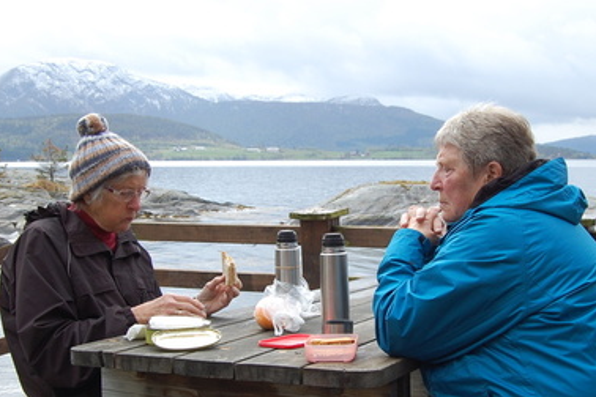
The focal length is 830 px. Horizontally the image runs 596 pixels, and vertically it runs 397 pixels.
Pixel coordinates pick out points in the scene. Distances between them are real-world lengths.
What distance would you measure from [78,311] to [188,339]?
1.74ft

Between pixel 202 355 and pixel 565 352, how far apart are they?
1.01 metres

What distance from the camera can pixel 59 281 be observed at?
9.20 ft

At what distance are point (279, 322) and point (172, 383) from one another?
0.41 m

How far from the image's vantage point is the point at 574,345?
6.70 feet

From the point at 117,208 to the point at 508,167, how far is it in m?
1.40

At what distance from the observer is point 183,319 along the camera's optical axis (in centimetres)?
270

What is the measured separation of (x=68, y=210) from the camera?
299cm

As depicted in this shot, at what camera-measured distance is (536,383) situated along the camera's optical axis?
202 centimetres

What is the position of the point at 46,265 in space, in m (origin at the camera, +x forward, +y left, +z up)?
(2.79, 0.83, -0.22)

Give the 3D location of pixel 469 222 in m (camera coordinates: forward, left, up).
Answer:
(2.19, -0.46, -0.07)

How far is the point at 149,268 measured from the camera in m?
3.28

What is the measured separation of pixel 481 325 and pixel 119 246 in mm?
1550

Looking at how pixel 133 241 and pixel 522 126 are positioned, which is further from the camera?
pixel 133 241

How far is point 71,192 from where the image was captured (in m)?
2.99

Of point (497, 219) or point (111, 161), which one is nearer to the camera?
point (497, 219)

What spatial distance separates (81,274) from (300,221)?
278cm

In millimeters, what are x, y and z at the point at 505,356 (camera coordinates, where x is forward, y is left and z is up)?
(2075, -528, -403)

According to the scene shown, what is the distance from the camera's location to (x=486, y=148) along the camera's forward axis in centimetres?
244

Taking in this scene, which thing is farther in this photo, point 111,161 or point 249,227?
point 249,227

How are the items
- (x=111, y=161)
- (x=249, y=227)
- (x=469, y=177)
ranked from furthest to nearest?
1. (x=249, y=227)
2. (x=111, y=161)
3. (x=469, y=177)

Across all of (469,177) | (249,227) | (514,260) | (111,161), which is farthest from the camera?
(249,227)

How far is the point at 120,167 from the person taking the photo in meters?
2.99
